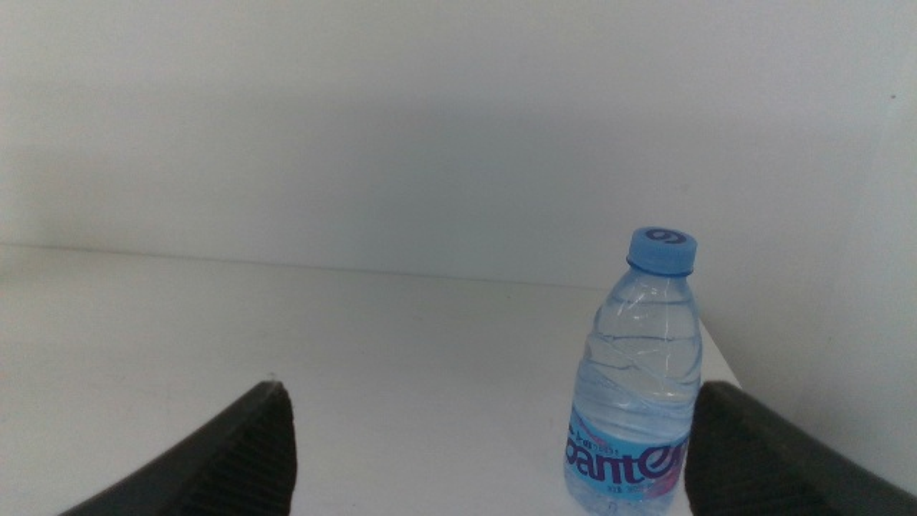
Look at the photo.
### my fingertips and the blue cap at (664, 248), less than 0.095m apart?
no

### Is the bottle at (638, 373) on the left or right of the gripper as seen in the photo?
I'd say right.

### Forward gap along the gripper's pointing direction between gripper tips and the bottle at (638, 373)?
About 0.188m, forward only.

